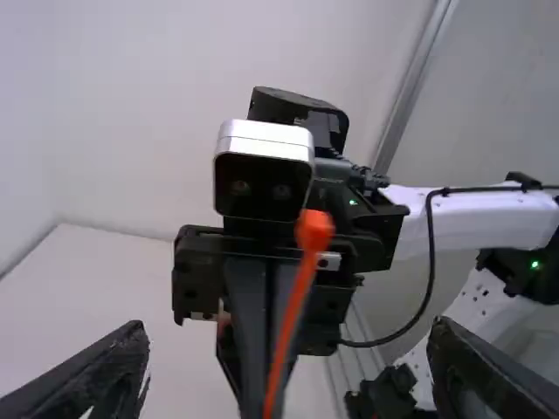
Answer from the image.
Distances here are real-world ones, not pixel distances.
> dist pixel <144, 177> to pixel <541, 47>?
999 millimetres
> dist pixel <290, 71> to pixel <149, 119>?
349 millimetres
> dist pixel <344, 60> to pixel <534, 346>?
1350 millimetres
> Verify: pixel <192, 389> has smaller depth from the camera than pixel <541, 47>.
Yes
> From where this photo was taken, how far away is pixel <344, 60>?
782 millimetres
